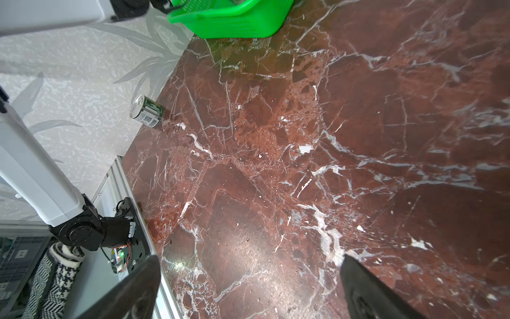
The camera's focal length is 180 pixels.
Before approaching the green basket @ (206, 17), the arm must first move 9.3cm left and 17.1cm up.
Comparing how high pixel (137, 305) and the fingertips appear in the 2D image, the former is lower.
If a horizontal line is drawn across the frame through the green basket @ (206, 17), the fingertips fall below it.
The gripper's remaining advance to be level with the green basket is 39.5cm.
